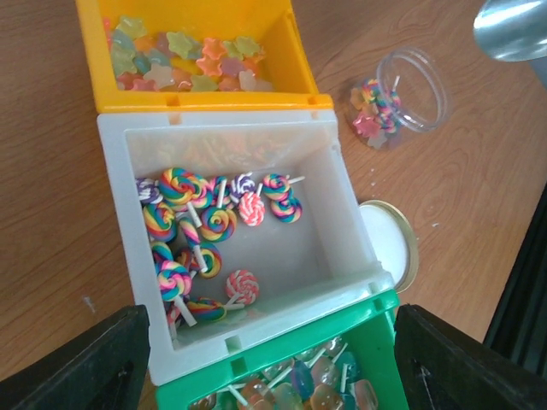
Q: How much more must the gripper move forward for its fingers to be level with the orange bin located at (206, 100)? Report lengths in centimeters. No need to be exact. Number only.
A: 11
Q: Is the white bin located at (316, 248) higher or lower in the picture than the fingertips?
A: higher
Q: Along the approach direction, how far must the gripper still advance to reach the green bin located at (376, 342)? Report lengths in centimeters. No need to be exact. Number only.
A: 11
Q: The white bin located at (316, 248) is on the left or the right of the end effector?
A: right
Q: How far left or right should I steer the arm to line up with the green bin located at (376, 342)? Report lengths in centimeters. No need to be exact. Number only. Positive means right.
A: +8
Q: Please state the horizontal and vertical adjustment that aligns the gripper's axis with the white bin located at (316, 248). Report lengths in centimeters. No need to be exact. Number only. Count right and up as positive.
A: +4, -8
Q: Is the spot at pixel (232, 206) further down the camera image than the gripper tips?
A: no
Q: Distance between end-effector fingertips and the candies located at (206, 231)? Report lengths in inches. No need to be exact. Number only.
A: 6
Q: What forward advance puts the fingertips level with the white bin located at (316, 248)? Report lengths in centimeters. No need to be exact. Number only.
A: 16
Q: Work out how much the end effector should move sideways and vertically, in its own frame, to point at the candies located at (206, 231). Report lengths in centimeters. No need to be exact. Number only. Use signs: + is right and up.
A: -4, -4
